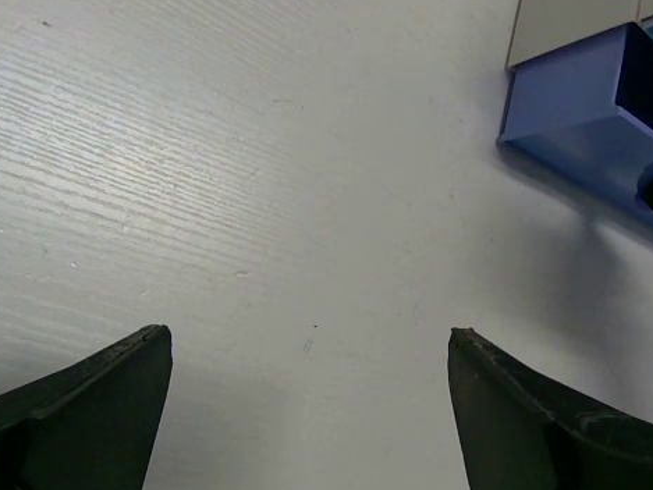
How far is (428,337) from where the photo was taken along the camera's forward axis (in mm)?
304

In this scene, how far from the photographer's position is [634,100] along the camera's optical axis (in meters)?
0.276

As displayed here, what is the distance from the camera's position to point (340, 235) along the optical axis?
276 mm

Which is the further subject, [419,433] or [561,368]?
[561,368]

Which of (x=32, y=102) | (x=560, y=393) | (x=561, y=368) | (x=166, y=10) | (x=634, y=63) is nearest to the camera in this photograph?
(x=560, y=393)

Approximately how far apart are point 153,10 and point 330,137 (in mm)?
96

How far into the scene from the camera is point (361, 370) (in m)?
0.280

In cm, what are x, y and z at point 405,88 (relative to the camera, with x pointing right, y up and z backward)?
(4.3, 8.5, -30.1)

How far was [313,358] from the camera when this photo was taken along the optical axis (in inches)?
10.44

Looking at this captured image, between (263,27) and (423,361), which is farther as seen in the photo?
(423,361)

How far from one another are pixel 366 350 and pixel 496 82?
18.3cm

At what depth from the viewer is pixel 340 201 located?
0.277 m

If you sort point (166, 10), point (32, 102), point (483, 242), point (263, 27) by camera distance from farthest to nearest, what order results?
point (483, 242) > point (263, 27) > point (166, 10) > point (32, 102)

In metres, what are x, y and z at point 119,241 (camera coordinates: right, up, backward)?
(-0.084, 0.001, -0.220)

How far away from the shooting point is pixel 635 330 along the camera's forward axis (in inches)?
16.25

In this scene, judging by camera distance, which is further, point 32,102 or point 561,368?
point 561,368

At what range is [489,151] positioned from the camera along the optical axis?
0.334 metres

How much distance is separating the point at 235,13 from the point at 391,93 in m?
0.091

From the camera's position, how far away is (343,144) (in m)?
0.279

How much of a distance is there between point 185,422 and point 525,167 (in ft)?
0.837

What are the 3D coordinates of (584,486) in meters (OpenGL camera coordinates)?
(0.033, -0.031, -0.067)

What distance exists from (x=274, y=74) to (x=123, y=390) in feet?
0.602

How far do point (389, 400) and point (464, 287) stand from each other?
81mm
